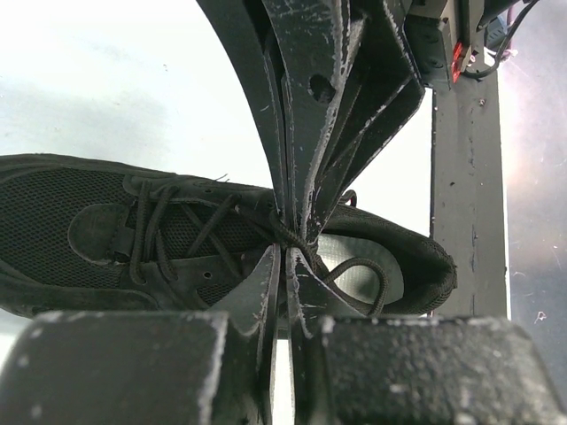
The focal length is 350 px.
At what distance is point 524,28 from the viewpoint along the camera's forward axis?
0.531 metres

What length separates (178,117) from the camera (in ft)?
0.852

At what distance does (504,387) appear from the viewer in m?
0.030

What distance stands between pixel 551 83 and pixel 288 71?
2.081 ft

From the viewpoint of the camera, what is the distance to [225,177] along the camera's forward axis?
10.56 inches

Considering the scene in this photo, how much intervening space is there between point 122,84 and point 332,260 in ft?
0.640

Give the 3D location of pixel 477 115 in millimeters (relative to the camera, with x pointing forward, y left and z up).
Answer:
(432, -240, 125)

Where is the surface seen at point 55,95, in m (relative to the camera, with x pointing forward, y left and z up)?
(0.224, 0.152, 0.079)

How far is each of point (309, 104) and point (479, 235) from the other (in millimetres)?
370

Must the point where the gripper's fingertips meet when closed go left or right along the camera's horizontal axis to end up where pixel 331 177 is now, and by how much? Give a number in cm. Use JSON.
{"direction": "right", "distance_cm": 2.0}

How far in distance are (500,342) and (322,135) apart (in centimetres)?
8.1

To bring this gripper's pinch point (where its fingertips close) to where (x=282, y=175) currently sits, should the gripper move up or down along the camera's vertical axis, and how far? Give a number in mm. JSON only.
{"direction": "up", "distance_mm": 32}

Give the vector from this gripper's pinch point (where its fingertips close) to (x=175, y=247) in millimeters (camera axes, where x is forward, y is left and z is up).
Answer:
(16, 51, 2)

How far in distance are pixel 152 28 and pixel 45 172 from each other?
0.158 meters

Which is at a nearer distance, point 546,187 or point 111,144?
point 111,144

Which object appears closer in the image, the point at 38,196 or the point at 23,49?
the point at 38,196

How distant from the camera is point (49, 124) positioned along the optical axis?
0.722 feet

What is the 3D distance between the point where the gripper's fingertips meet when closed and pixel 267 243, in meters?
0.019

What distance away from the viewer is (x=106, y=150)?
0.233 metres

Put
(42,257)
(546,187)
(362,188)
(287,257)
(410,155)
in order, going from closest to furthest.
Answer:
(287,257)
(42,257)
(362,188)
(410,155)
(546,187)

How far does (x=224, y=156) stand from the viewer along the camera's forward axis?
0.271 m

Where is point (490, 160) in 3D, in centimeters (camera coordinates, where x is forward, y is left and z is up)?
(42.8, -25.4, 6.8)

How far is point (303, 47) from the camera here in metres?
0.083

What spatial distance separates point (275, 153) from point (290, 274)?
4.4 cm

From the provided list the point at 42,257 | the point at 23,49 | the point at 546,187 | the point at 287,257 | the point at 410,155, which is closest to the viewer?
the point at 287,257

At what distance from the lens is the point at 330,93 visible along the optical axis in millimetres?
91

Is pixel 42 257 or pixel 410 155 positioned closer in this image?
pixel 42 257
